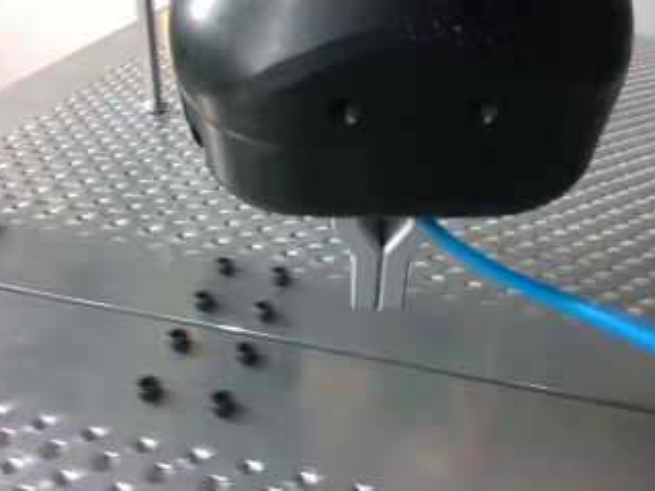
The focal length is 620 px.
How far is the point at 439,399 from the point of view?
0.26 m

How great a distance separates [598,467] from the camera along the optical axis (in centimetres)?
23.1

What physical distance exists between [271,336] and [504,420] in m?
0.11

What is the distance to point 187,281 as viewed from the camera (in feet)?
1.03

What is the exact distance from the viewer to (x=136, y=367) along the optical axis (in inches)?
10.22

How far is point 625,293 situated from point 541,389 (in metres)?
0.10

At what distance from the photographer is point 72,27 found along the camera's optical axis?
1.48m

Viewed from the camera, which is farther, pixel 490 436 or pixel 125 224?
pixel 125 224

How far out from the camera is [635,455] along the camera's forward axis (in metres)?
0.24

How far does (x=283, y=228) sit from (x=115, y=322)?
116 millimetres

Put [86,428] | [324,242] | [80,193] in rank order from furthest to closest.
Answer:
[80,193] → [324,242] → [86,428]

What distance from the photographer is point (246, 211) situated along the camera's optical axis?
376mm

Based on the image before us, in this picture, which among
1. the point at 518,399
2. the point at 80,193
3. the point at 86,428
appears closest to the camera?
the point at 86,428

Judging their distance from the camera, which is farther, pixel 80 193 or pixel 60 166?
pixel 60 166

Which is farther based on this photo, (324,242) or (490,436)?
(324,242)

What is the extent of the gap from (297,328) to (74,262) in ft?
0.41

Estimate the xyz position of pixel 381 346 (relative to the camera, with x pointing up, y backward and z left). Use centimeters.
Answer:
(-4.6, -28.1, -2.5)

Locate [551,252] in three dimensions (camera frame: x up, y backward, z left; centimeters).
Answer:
(-0.4, -35.9, -13.0)

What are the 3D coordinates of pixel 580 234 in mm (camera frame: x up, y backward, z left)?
(7, -380, -154)

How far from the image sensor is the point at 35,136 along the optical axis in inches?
17.52

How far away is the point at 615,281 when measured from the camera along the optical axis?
1.111 feet

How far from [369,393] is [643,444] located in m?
0.11

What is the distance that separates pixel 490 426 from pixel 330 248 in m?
0.14
